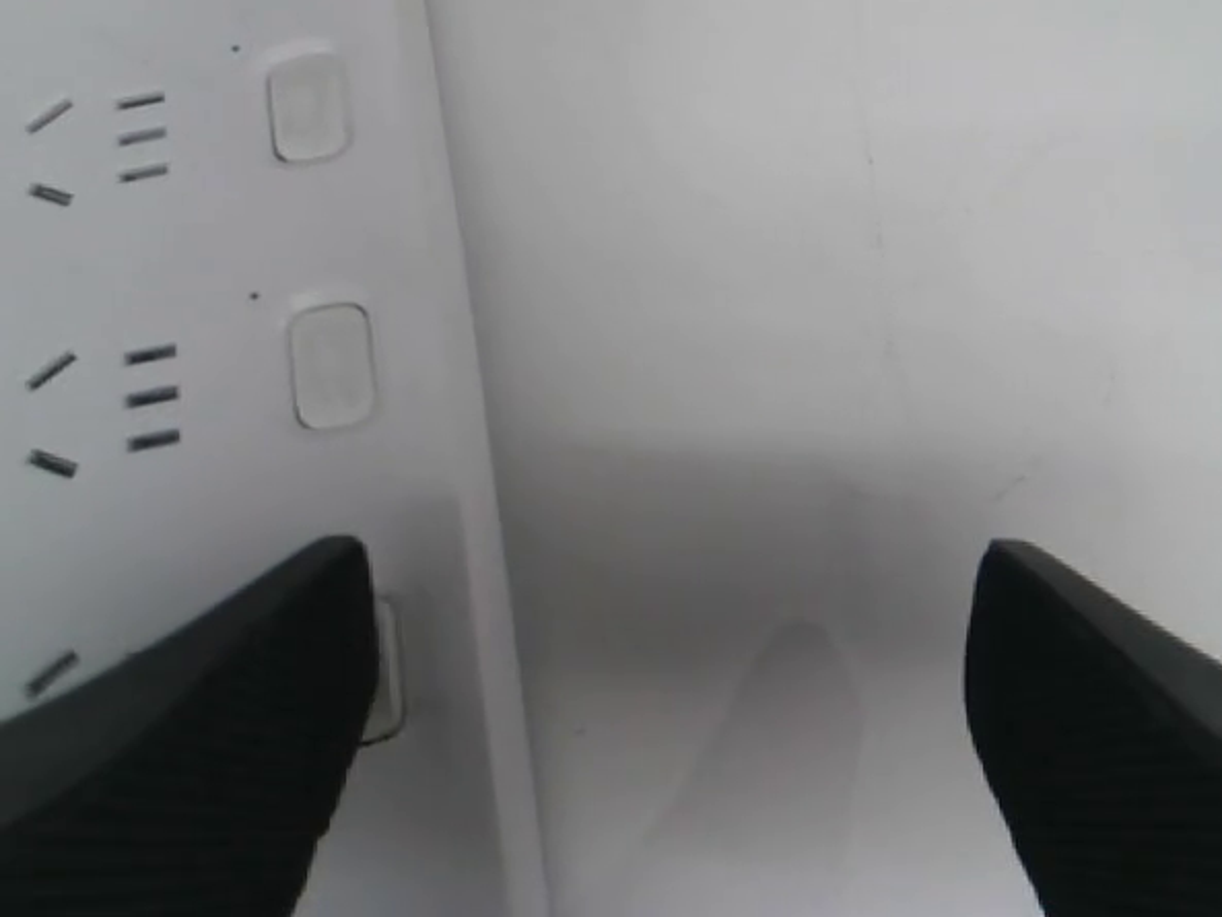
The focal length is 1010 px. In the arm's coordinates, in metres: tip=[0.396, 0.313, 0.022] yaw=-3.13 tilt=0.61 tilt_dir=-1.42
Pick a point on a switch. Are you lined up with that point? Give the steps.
Switch: at (384, 670)
Where the gripper would land if lowered straight down: (685, 653)
Gap right in the picture: about -0.029 m
Gap up in the picture: about -0.002 m
Picture right, in the arm's axes = (cos(yaw), sin(yaw)) = (cos(-3.13), sin(-3.13)) = (-1.000, -0.012)
Picture up, in the arm's axes = (-sin(yaw), cos(yaw)) = (0.012, -1.000)
Move = gap right * picture right + gap up * picture up = -0.029 * (-1.000, -0.012) + (-0.002) * (0.012, -1.000) = (0.029, 0.002) m
New position = tip + move = (0.396, 0.313) + (0.029, 0.002) = (0.425, 0.315) m
Distance to move = sqrt(0.029^2 + 0.002^2) = 0.029 m
Lined up (within 0.02 m)? 0.029 >= 0.02, so no
